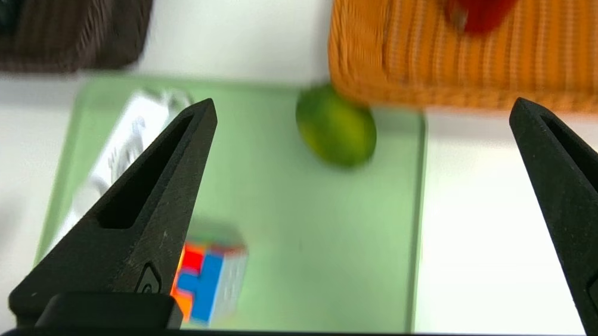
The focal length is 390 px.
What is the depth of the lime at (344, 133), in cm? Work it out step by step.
Real size ≈ 7.9 cm
Opposite edges: (297, 103), (374, 152)
Size in pixels = sqrt((374 - 297)^2 + (152 - 103)^2) = 91 px
Depth = focal length * real size / size in pixels = 390 * 7.9 / 91 = 33.9 cm
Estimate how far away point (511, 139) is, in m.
0.357
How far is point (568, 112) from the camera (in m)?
0.269
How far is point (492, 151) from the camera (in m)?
0.357
